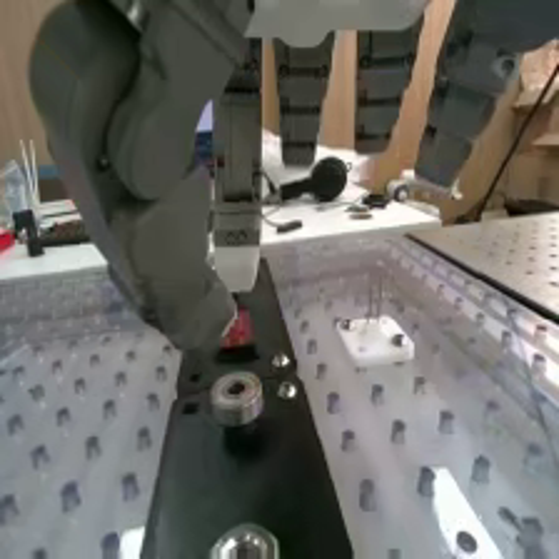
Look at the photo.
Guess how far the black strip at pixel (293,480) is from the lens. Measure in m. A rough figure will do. 0.13 m.
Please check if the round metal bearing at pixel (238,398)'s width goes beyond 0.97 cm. Yes
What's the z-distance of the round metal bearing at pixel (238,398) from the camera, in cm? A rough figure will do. It's 15 cm away.
